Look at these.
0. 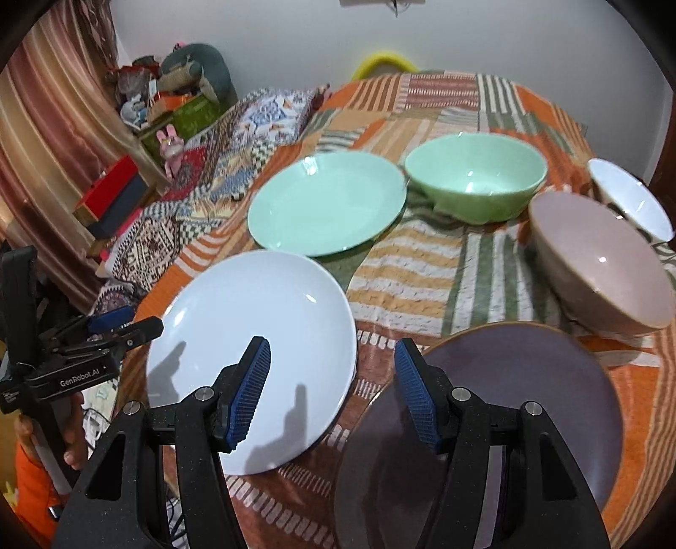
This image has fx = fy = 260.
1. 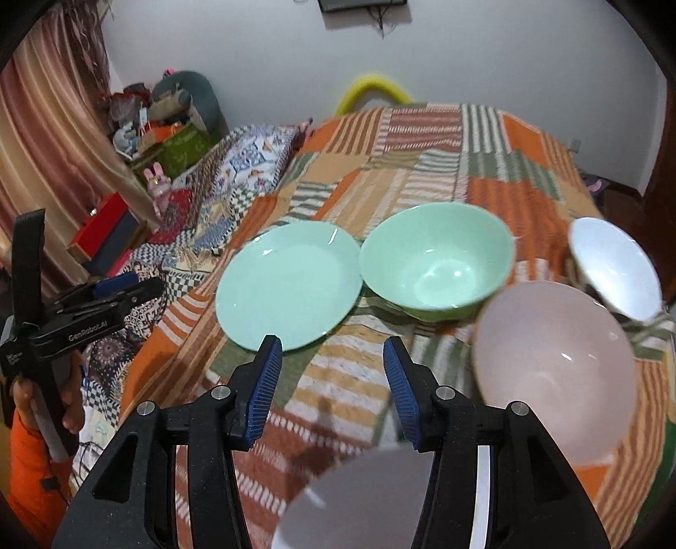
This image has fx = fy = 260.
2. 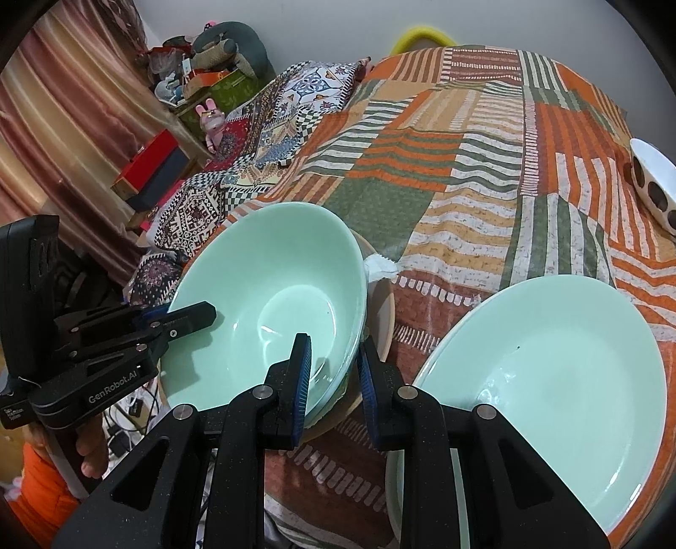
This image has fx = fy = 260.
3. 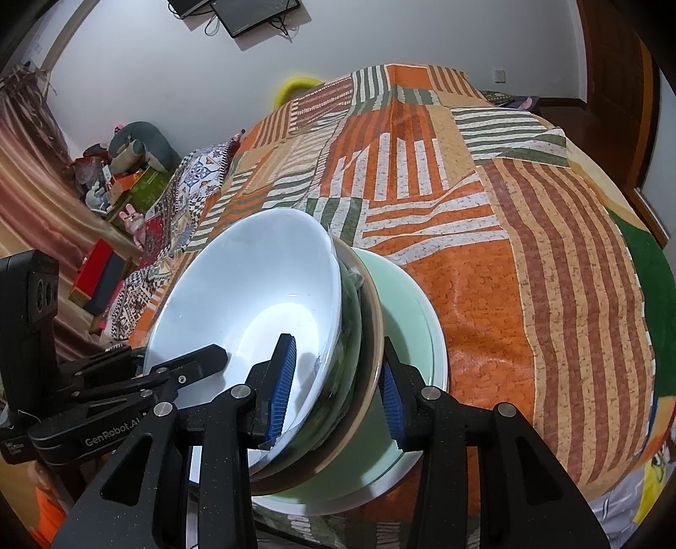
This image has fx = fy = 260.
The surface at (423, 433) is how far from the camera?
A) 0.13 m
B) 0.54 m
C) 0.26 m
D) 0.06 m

D

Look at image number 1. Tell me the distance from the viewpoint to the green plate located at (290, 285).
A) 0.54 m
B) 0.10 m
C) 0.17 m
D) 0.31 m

D

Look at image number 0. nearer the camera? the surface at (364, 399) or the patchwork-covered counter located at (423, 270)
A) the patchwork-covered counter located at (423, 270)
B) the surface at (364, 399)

B

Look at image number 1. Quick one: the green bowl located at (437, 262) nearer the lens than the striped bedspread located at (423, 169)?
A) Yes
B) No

A

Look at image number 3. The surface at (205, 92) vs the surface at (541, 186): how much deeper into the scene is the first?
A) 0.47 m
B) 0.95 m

B

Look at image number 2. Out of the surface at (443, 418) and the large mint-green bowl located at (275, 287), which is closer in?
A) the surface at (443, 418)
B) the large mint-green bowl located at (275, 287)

A

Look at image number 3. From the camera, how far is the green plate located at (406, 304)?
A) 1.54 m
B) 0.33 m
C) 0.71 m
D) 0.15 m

D

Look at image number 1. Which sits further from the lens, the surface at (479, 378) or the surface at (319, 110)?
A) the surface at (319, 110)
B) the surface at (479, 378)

A

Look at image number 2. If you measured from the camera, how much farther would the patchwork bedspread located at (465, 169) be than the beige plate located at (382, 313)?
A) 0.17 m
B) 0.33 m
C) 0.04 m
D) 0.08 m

D

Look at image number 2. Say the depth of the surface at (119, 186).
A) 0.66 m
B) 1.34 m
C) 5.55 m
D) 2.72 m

A

